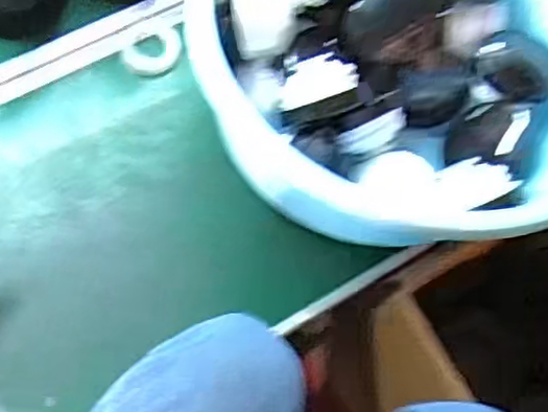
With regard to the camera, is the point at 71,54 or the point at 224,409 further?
the point at 71,54

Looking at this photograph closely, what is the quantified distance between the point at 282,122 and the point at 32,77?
0.841ft

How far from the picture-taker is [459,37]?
0.691 meters

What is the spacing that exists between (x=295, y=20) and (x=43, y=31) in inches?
10.42

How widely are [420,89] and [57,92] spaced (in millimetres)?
362

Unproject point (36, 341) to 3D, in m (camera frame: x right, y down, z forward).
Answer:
(-0.206, 0.117, 0.521)

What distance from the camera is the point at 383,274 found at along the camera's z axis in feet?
1.976

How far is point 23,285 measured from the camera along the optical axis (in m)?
0.533

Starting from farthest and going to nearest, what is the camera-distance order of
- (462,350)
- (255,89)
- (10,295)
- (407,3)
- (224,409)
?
(462,350), (407,3), (255,89), (10,295), (224,409)

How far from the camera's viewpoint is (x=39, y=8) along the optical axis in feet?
2.158

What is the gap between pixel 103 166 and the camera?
601mm

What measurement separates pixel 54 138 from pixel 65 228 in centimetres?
9.8

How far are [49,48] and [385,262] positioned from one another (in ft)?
1.295

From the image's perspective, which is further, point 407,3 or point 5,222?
point 407,3

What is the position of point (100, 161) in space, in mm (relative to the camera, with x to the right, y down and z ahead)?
(-166, -44, 603)

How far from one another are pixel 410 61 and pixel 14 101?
15.50 inches

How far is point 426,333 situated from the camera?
59.4 centimetres

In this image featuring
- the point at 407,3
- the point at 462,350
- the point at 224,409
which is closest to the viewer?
the point at 224,409

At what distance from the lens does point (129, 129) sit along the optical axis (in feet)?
2.059

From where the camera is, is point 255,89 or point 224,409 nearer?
point 224,409

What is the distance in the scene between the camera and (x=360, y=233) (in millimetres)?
581

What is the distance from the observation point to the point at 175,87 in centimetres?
66.1

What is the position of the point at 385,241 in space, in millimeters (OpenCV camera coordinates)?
(89, 32, 584)
